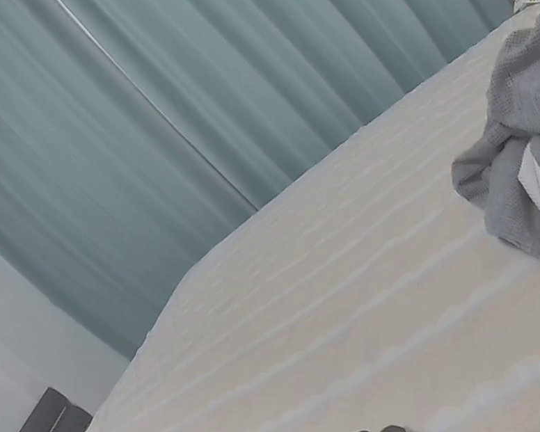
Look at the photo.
the spot at <271, 122> camera distance: 147 cm
the spot at <280, 0> camera distance: 126 cm
the spot at <307, 124> camera distance: 143 cm
the spot at <90, 160> camera distance: 177 cm
